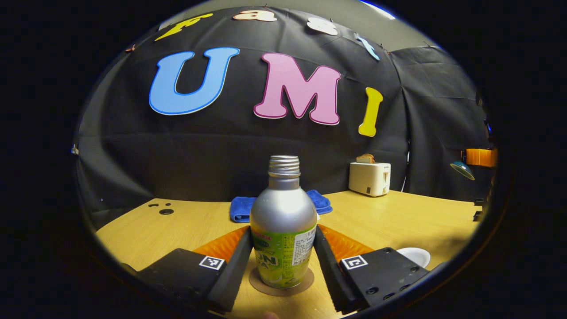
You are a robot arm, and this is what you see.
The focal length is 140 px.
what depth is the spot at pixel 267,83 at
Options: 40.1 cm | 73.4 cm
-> 40.1 cm
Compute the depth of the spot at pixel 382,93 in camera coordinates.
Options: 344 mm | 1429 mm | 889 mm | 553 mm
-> 553 mm
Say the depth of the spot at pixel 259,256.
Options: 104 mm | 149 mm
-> 104 mm
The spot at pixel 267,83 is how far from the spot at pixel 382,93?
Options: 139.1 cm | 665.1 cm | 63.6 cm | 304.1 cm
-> 63.6 cm
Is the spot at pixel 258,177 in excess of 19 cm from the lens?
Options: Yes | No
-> Yes
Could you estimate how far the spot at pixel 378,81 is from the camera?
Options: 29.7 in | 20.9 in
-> 20.9 in
